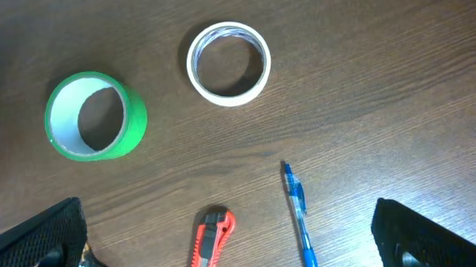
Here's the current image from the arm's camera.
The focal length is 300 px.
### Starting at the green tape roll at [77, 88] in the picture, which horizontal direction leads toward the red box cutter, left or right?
right

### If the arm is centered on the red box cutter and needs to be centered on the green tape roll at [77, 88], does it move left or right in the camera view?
left

